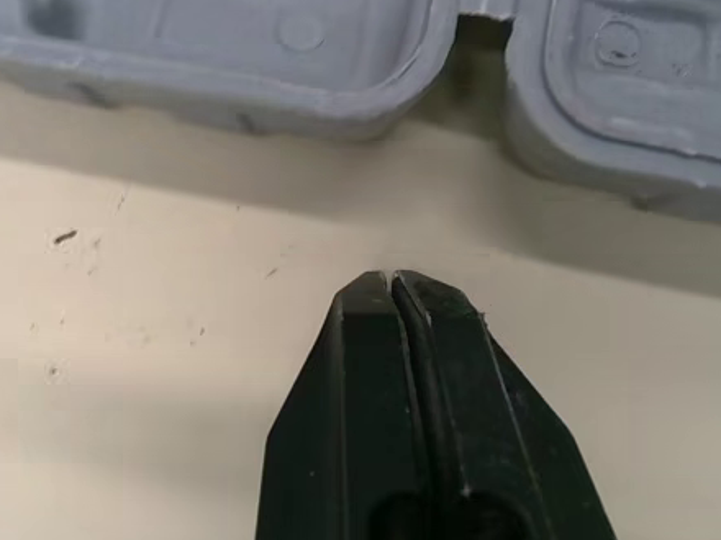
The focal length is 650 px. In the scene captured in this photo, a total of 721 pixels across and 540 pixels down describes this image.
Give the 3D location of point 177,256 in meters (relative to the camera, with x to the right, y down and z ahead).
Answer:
(-0.030, -0.002, 0.105)

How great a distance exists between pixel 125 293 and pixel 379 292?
0.138 ft

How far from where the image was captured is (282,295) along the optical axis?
0.104 metres

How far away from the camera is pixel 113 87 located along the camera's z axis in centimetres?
9.2

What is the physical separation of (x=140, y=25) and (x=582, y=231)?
80 millimetres

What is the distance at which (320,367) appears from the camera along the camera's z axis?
74 millimetres

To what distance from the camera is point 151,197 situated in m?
0.105

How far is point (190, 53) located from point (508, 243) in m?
0.060

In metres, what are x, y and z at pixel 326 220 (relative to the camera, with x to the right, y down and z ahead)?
(-0.006, -0.008, 0.105)

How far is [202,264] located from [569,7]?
0.223 feet

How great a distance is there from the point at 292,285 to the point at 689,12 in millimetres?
76

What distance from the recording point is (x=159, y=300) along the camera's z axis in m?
0.104

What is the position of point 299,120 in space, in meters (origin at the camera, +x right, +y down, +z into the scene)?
(-0.009, -0.021, 0.090)

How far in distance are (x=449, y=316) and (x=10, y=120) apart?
0.267 ft

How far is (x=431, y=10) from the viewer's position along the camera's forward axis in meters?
0.091

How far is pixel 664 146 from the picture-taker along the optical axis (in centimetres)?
8.6

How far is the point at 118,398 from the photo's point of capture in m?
0.102

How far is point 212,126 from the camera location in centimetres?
10.3
